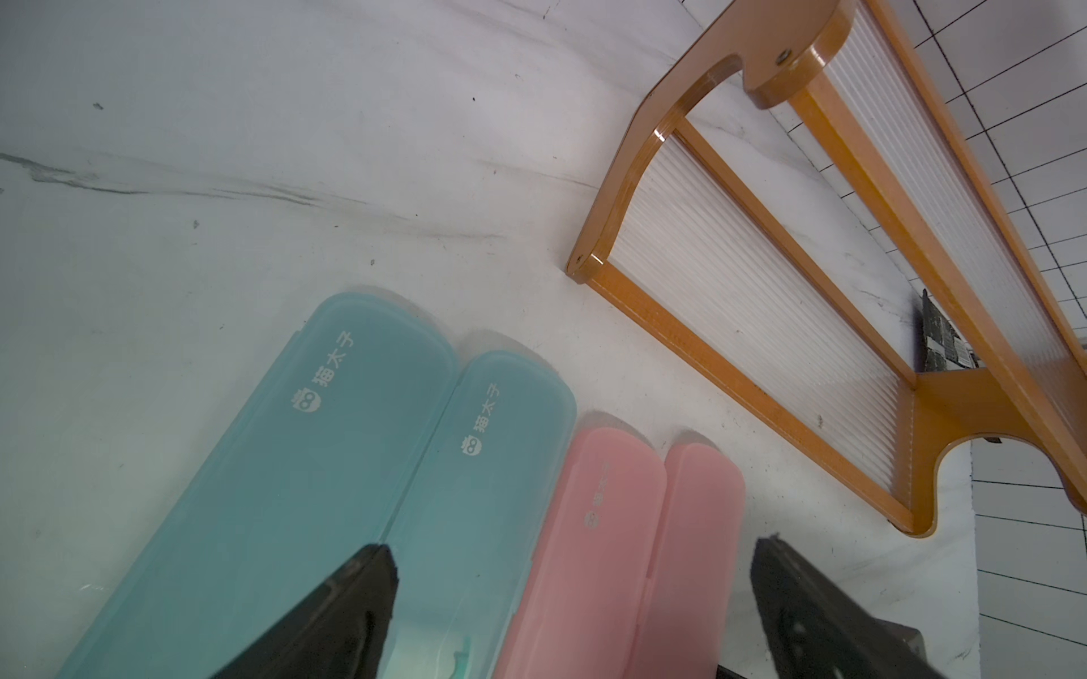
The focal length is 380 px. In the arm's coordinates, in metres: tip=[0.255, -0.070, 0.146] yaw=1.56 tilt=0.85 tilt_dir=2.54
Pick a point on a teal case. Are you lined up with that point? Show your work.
Teal case: at (470, 517)
Going straight down, the gripper lands at: (437, 490)
Offset right in the picture ≈ 0.017 m
Offset up in the picture ≈ -0.014 m
Picture right, in the arm's axes = (cos(yaw), sin(yaw)) = (cos(1.56), sin(1.56)) = (0.011, 1.000)
Picture up, in the arm's axes = (-sin(yaw), cos(yaw)) = (-1.000, 0.011)
Move = offset right * picture right + offset up * picture up = 0.017 * (0.011, 1.000) + (-0.014) * (-1.000, 0.011) = (0.014, 0.017) m
Target = tip + move = (0.255, -0.070) + (0.014, 0.017) = (0.269, -0.053) m
Length of the move = sqrt(0.014^2 + 0.017^2) = 0.022 m
Lined up (within 0.02 m)? 0.022 >= 0.02, so no
